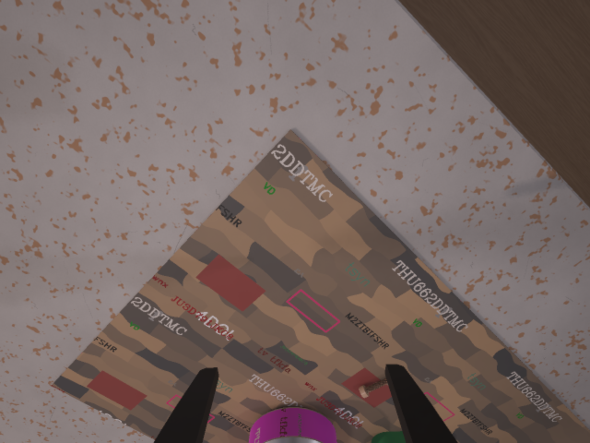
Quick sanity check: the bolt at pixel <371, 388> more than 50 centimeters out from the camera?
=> No.
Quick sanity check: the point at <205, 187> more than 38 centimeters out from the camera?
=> No.
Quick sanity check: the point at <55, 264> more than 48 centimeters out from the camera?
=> No.
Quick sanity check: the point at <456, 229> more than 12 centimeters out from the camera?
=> Yes.
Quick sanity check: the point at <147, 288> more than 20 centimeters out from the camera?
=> Yes.
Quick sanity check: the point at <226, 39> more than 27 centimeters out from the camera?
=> No.
